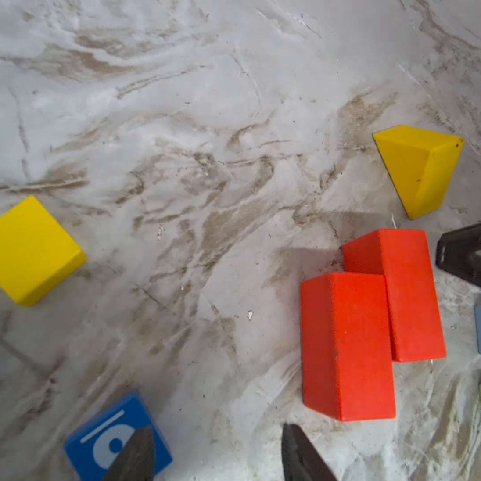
<question>If the camera stays put, does the yellow cube seen at <25, 251> need to go right or left to end up horizontally centred?</question>
<answer>right</answer>
<question>Is the yellow cube seen at <25, 251> supposed to come closer to the camera or go farther from the camera to get to the yellow wedge?</question>
<answer>farther</answer>
<question>From the camera's view, to reach the yellow wedge, which way must the yellow cube seen at <25, 251> travel horizontally?</question>
<answer>right</answer>
